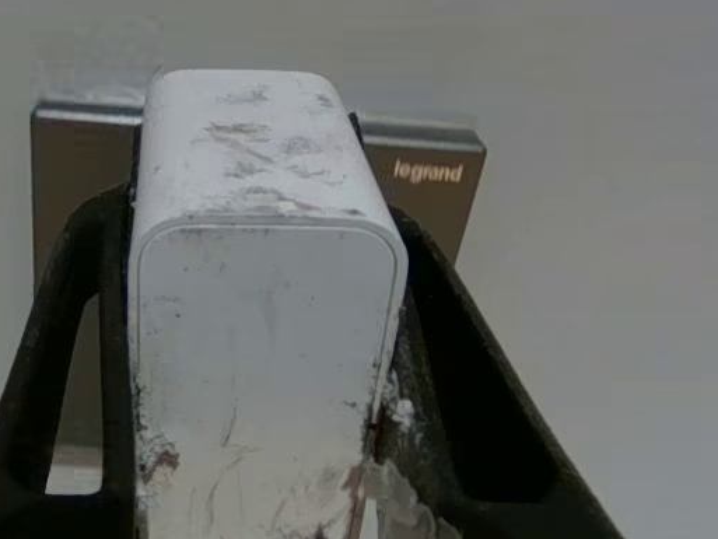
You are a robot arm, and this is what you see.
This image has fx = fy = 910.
Query: What's the distance to the point at 384,378 from the camera position? Report lengths in centimeters. Digits only.
Result: 11
Query: For this image, is the point at 482,95 less than 50 cm away from the camera?
Result: yes
Query: What depth would a depth sensor at the camera report for the grey wall socket at 437,167? Report lengths in centimeters. Digits only.
Result: 20
Query: depth from camera for the adapter at 262,349
Report lengths in centimeters. Digits only.
Result: 10
Query: What is the depth value of the point at 700,413? Report lengths in centimeters. Digits only.
Result: 26
